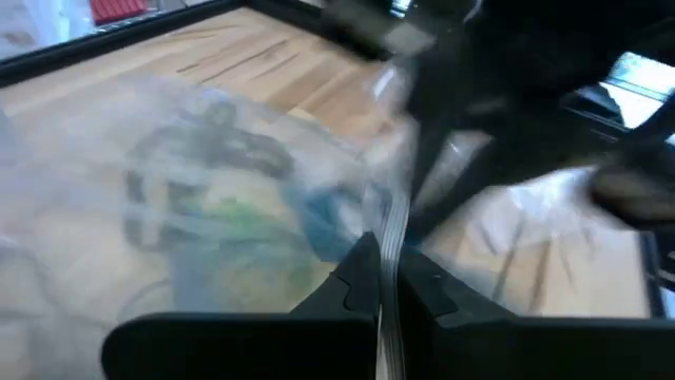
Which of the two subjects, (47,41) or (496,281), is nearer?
(496,281)

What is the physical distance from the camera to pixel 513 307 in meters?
0.313

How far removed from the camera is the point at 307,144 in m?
0.428

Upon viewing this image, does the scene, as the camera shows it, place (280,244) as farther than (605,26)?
Yes

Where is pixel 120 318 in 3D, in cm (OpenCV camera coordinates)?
(-16.5, 9.3, 25.3)

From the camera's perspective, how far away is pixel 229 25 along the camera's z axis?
2.078 ft

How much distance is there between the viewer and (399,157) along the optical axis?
0.440 m

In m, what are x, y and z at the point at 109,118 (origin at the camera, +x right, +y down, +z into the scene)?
(-0.276, -0.089, 0.403)

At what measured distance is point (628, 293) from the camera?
0.345m

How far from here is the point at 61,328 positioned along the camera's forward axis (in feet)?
0.792

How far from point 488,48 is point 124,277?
30.1cm

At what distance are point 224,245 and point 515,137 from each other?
255mm

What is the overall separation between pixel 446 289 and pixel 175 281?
0.267 m

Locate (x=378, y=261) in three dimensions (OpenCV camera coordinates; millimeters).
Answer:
(9, 17, 86)

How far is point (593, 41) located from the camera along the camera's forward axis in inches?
4.48

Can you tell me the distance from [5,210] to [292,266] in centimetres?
25.7

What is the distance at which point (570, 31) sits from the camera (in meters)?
0.117

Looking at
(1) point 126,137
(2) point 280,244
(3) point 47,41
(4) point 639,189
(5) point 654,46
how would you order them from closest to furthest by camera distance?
(5) point 654,46 → (4) point 639,189 → (2) point 280,244 → (1) point 126,137 → (3) point 47,41

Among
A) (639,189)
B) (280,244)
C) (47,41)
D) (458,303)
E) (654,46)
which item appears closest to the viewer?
(458,303)

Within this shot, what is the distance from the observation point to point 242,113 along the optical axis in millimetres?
452

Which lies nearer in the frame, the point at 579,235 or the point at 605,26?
the point at 605,26

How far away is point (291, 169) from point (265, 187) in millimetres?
41

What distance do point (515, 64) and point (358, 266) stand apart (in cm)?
11.3
